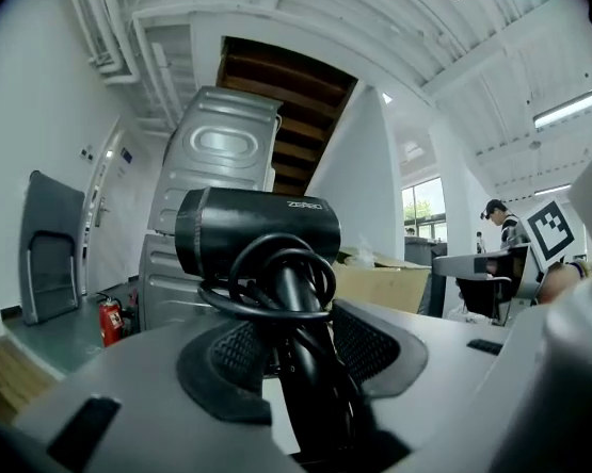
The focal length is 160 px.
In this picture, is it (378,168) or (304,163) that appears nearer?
(378,168)

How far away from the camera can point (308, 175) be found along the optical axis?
2.029 metres

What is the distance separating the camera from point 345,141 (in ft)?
5.249

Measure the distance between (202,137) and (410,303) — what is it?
1.227 metres

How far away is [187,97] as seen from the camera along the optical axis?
1.400 metres

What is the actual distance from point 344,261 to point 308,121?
5.333ft

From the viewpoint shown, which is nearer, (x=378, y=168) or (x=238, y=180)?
(x=238, y=180)

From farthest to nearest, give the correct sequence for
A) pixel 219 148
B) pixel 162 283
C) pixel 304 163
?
1. pixel 304 163
2. pixel 219 148
3. pixel 162 283

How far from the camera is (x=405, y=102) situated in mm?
1142

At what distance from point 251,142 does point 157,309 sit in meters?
0.865

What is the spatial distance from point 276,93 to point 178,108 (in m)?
1.233

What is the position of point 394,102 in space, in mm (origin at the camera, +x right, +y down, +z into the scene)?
(1020, -1373, 1189)

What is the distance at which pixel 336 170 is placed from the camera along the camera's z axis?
5.721 feet

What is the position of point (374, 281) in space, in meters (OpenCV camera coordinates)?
(0.283, 0.166, 0.537)

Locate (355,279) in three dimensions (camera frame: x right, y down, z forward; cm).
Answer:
(20.2, 14.8, 52.0)

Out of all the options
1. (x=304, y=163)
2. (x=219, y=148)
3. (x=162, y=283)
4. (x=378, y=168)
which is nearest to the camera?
(x=162, y=283)

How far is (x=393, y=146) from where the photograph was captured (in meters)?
1.024

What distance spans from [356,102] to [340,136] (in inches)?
17.34

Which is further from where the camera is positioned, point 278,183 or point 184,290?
point 278,183

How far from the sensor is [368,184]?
4.015 ft

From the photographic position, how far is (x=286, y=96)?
4.101ft

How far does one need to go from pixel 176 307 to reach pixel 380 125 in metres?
1.799

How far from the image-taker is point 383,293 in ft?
1.817
